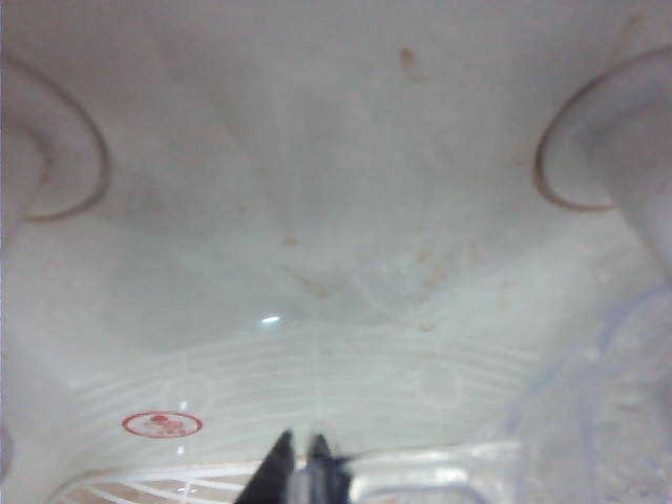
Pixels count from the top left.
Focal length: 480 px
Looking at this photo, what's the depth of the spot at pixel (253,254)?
Approximately 9.7 cm
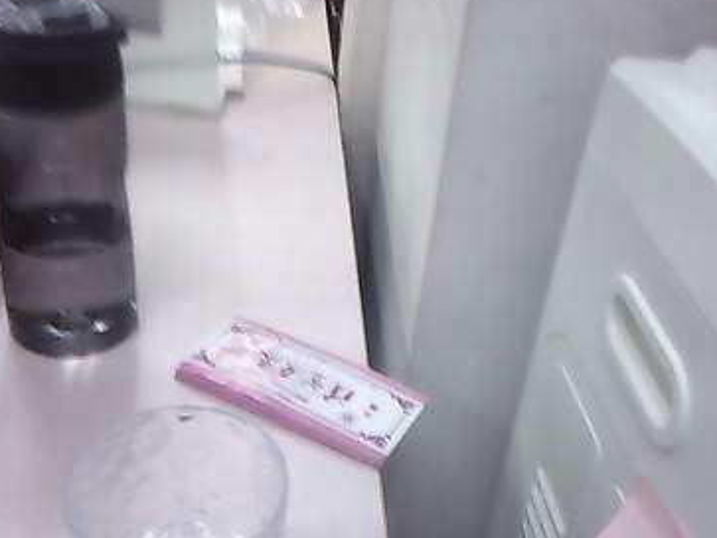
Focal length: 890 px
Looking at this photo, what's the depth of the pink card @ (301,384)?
Approximately 50.7 cm
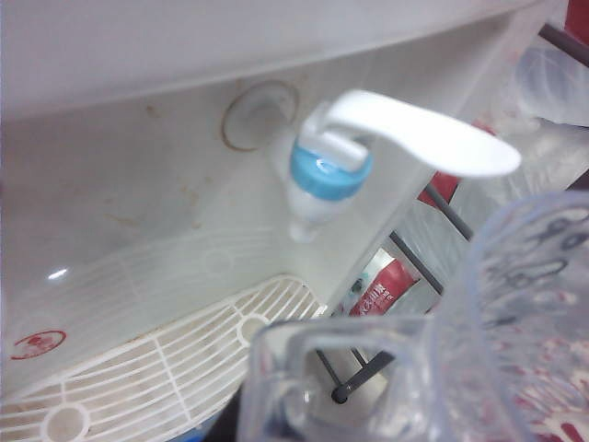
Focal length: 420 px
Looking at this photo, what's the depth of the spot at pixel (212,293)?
Approximately 27.4 cm
